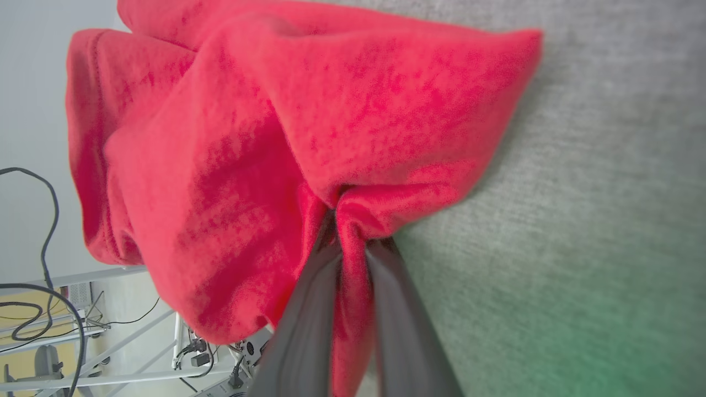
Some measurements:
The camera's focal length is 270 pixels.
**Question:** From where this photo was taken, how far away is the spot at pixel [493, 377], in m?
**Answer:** Maybe 0.081 m.

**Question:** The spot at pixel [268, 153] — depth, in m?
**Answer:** Approximately 0.091 m.

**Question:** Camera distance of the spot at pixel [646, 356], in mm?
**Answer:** Its depth is about 58 mm.

